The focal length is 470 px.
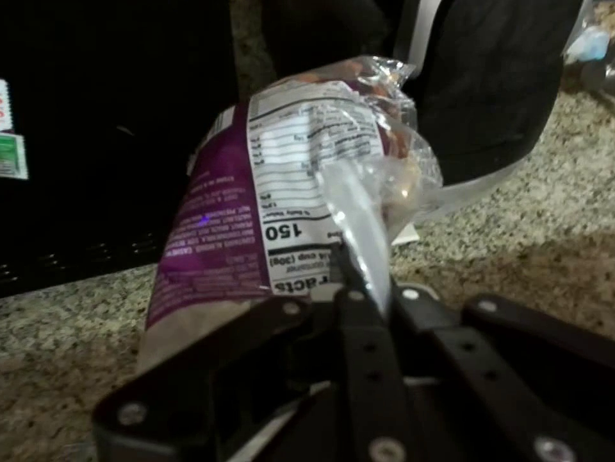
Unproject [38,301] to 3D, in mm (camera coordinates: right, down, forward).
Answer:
(-276, 72, 464)

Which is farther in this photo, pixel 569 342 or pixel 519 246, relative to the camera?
pixel 519 246

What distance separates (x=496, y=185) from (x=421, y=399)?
0.427m

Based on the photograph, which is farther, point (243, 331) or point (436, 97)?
point (436, 97)

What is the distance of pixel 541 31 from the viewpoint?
0.322 m

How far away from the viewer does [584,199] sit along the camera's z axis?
2.203 feet

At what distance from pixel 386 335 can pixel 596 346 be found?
0.156 feet

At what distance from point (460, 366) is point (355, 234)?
5.9cm

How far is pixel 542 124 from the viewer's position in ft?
1.421

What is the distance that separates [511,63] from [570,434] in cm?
31.3

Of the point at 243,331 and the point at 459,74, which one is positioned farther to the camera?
the point at 459,74

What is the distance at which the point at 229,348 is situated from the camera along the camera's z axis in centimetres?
10.3

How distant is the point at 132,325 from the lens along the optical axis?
18.31 inches

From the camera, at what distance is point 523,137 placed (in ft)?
1.388

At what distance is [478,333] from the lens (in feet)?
0.349

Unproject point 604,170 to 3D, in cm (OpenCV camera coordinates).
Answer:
(42.3, -8.7, 70.8)

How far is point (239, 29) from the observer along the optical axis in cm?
57.4
